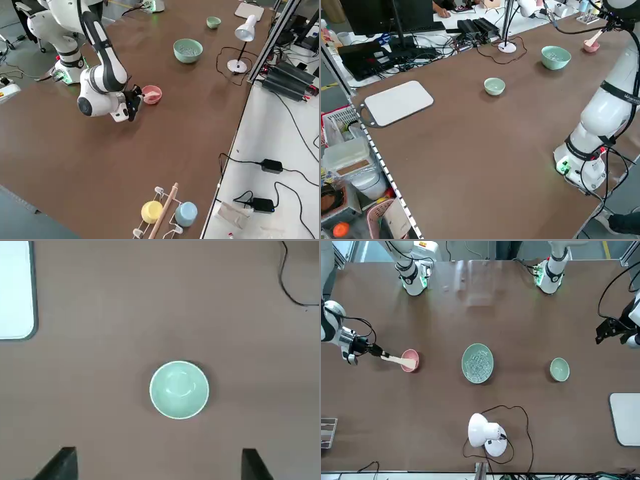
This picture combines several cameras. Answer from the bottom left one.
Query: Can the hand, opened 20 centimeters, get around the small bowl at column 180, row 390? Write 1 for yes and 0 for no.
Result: 1
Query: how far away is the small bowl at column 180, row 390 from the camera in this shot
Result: 24.1 inches
